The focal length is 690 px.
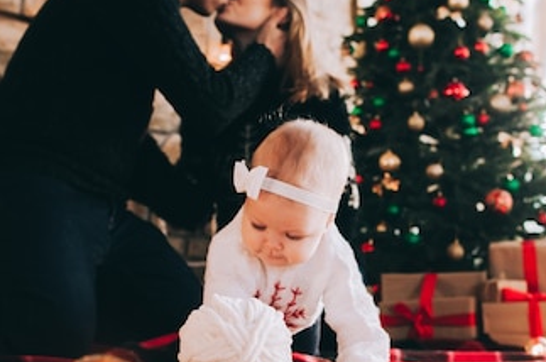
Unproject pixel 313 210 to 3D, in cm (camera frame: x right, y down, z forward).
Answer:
(6, 5, 107)

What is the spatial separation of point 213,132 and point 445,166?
4.83ft

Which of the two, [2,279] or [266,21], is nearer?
[2,279]

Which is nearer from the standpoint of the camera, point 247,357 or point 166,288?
point 247,357

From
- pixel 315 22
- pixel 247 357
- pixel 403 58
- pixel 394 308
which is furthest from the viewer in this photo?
pixel 315 22

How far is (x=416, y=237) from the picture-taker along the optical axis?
2700 millimetres

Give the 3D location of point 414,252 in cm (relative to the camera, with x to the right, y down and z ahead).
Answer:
(56, 28, 271)

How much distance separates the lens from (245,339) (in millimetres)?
852

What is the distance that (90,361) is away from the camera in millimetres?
535

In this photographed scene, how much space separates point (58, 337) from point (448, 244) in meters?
1.81

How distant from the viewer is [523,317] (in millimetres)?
2296

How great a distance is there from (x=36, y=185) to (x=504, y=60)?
7.34ft

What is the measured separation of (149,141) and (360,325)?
0.96 meters

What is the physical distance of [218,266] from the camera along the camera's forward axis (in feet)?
3.69

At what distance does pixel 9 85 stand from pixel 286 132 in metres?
0.66

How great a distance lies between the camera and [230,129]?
1.73 m

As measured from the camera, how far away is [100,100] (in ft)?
4.72

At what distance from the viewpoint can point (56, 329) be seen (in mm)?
1274

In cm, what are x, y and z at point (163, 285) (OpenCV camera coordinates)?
(-25, 24, 156)

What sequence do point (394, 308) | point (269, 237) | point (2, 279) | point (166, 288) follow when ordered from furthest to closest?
point (394, 308) > point (166, 288) > point (2, 279) > point (269, 237)

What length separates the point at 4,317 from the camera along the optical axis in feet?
4.26

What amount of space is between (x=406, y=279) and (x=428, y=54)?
102 cm

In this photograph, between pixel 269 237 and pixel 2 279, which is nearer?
pixel 269 237
